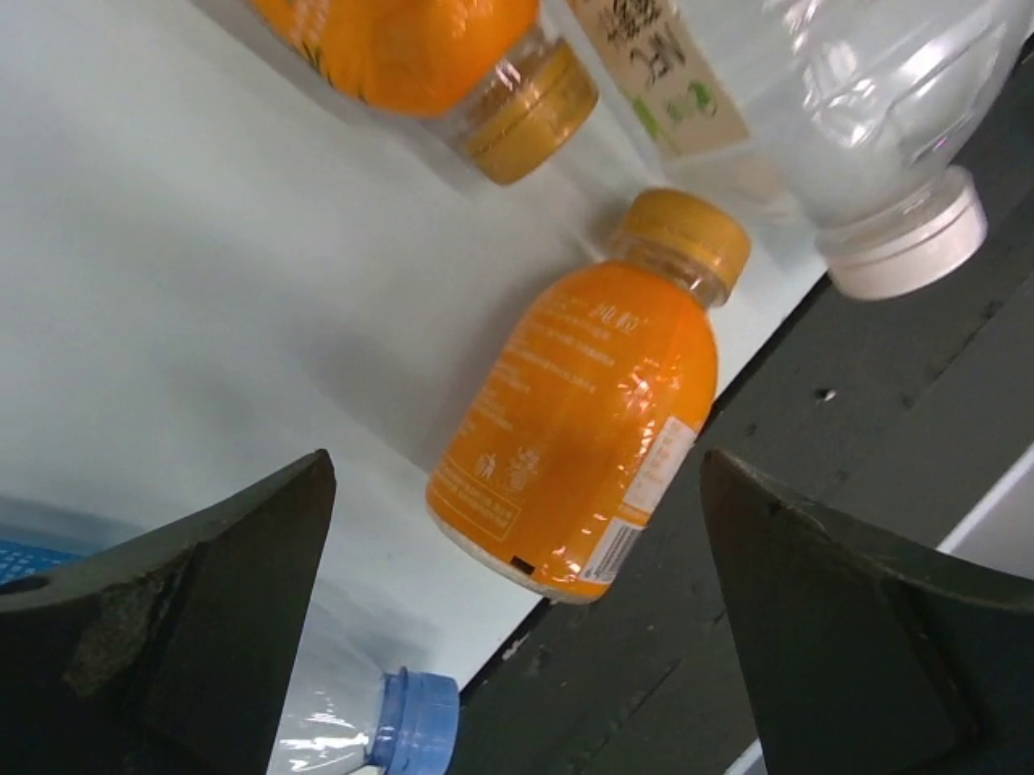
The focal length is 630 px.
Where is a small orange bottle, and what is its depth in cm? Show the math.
Location: (582, 427)
Endpoints: (496, 569), (710, 206)
Size in the image = sqrt((710 - 496)^2 + (569 - 206)^2) = 421 px
True size ≈ 11.6 cm
Distance = focal length * true size / size in the image = 630 * 11.6 / 421 = 17.4 cm
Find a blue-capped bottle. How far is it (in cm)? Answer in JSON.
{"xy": [396, 732], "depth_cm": 20.0}
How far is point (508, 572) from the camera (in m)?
0.166
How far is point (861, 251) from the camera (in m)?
0.175
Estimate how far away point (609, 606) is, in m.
0.247
